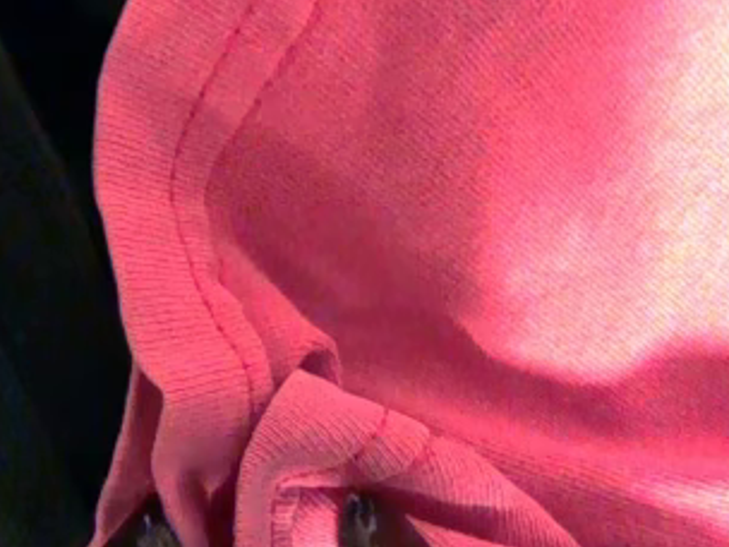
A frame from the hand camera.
How much distance separates the camera from pixel column 646, row 370?
0.117 m
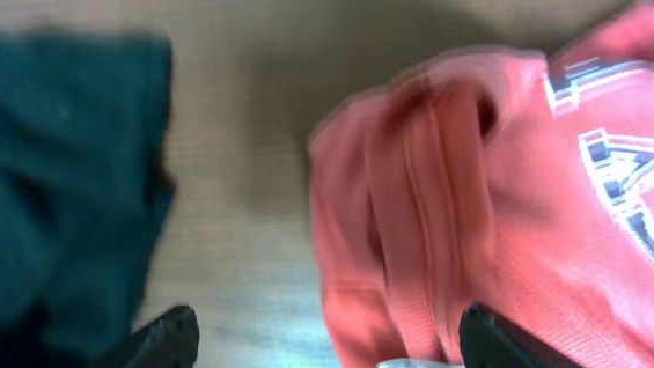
How much distance separates the camera from pixel column 219, row 212?
0.188 m
